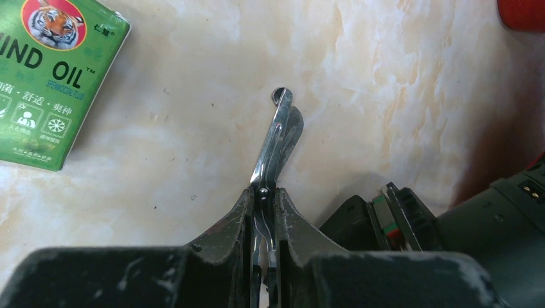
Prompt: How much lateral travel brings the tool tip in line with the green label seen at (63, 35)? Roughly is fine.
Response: Left by 0.06 metres.

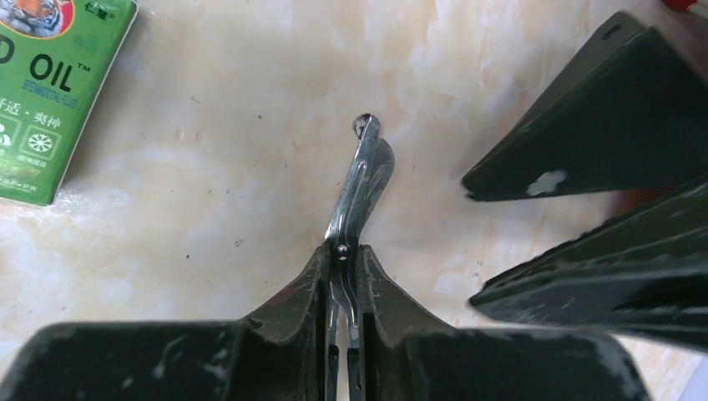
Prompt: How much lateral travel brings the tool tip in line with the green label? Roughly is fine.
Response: Left by 0.06 metres.

